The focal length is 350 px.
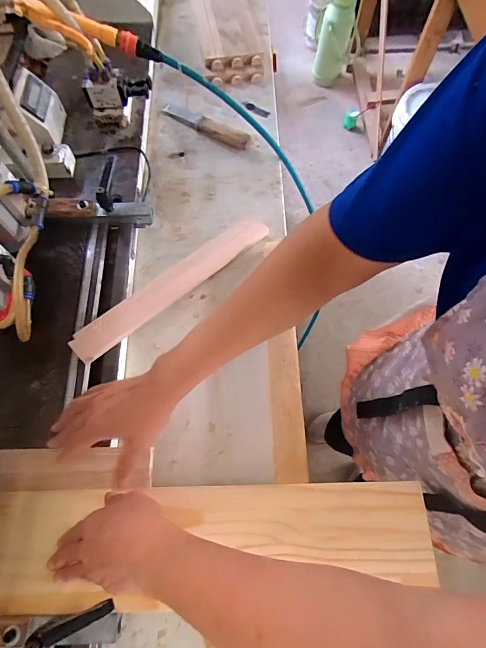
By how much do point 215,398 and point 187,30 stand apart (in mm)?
814

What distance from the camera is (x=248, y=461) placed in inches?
17.13

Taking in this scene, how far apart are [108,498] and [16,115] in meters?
0.493

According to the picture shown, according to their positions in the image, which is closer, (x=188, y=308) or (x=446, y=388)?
(x=446, y=388)

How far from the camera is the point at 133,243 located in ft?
1.856

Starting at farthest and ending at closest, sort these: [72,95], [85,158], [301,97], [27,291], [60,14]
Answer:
1. [301,97]
2. [72,95]
3. [85,158]
4. [60,14]
5. [27,291]

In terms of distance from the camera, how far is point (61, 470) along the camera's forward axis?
1.315ft

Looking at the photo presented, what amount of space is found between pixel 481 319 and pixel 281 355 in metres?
0.270

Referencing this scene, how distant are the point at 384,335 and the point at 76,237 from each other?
0.546m

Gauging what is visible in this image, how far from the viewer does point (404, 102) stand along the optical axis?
1.459 meters

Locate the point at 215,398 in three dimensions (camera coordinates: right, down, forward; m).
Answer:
(-0.038, 0.104, 0.479)

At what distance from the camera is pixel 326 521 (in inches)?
15.07

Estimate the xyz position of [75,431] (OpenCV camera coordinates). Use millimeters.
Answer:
(-184, 119, 375)

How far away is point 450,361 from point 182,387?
9.63 inches

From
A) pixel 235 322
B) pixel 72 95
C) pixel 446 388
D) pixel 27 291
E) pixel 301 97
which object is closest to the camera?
pixel 446 388

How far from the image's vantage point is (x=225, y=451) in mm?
446

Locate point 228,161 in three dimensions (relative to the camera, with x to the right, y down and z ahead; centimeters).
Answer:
(-2.6, -29.0, 65.4)

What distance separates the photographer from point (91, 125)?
0.642 m

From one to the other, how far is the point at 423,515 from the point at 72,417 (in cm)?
41.5

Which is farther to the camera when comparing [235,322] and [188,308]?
[188,308]

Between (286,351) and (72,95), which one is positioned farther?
(72,95)

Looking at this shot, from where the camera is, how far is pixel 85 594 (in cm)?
35.1

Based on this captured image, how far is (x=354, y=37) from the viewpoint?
2.081 metres
